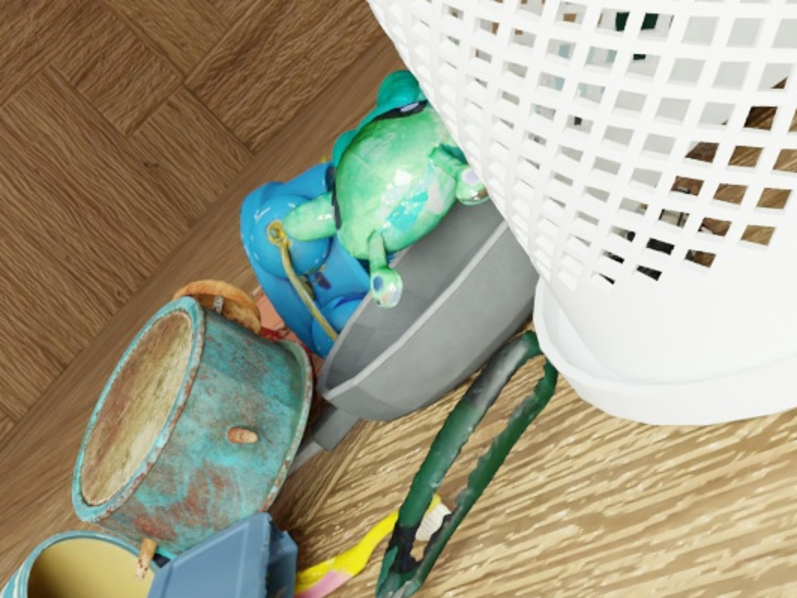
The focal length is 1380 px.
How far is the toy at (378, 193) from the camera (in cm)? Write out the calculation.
Edge pixels: (445, 126), (302, 297)
Real size ~ 11.3 cm
Apparent size = sqrt((445 - 302)**2 + (297 - 126)**2) = 223 px
Distance from the camera = focal length * real size / apparent size = 1380 * 11.3 / 223 = 69.9 cm
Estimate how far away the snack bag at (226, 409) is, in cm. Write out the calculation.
Edge pixels: (298, 346), (119, 536)
Real size ~ 15.0 cm
Apparent size = sqrt((298 - 119)**2 + (536 - 346)**2) = 261 px
Distance from the camera = focal length * real size / apparent size = 1380 * 15.0 / 261 = 79.3 cm
